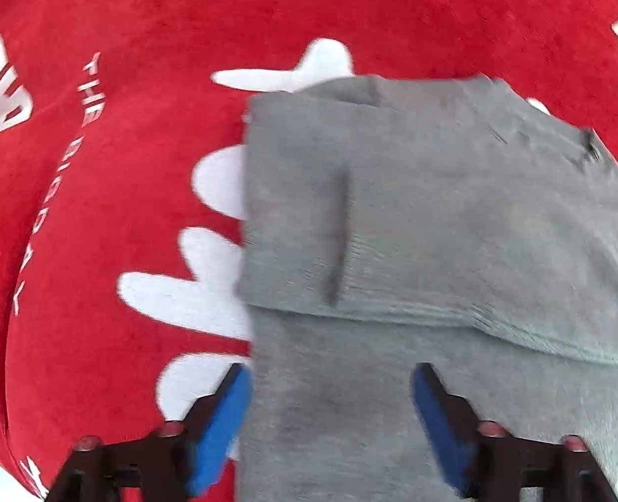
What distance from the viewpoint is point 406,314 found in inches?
5.87

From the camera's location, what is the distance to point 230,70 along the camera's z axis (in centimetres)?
23.7

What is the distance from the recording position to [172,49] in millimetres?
227

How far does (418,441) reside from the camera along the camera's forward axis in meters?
0.134

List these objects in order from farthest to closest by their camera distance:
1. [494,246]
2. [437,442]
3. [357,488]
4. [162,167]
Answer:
[162,167], [494,246], [357,488], [437,442]

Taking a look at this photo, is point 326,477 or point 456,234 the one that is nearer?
point 326,477

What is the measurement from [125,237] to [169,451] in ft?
0.545

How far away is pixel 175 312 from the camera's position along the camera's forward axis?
0.536 ft

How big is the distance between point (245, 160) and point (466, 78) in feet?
0.667

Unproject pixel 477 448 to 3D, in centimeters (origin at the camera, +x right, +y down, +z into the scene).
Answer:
(4.4, 5.1, 6.0)

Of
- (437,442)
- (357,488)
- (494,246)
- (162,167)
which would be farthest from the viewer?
(162,167)

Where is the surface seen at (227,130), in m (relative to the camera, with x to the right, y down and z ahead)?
(-0.060, -0.089, 0.210)

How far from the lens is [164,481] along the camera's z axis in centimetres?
5.2

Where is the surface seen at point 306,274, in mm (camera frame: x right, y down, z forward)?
(-2, 12, 159)

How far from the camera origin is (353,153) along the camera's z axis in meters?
0.185

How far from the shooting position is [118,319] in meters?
0.168

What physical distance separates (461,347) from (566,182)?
0.176 meters

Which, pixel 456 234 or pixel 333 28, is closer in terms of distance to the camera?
pixel 456 234

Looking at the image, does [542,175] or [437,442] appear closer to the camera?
[437,442]

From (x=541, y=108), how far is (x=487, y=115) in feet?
0.280

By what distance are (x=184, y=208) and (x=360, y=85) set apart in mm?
156

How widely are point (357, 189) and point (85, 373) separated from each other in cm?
21.9

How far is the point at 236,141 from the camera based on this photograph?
0.204m
